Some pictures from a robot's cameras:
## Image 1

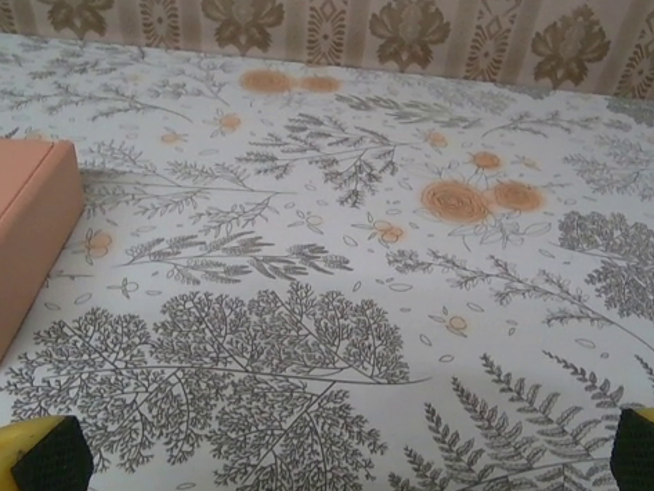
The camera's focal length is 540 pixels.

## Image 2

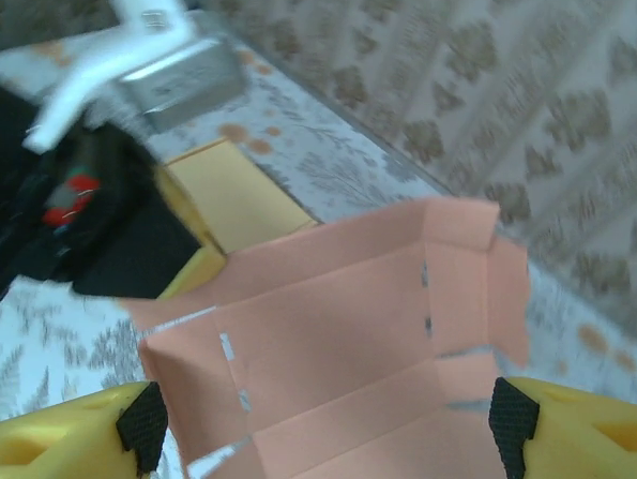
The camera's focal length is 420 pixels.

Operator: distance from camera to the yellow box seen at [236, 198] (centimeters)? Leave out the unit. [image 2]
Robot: 42.6
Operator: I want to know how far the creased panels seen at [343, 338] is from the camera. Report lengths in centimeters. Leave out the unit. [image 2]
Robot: 28.2
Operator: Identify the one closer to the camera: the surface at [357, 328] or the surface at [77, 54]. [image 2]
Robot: surface at [357, 328]
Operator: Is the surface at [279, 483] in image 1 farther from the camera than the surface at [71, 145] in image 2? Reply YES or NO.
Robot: YES
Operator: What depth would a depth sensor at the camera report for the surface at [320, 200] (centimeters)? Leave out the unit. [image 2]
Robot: 50.7
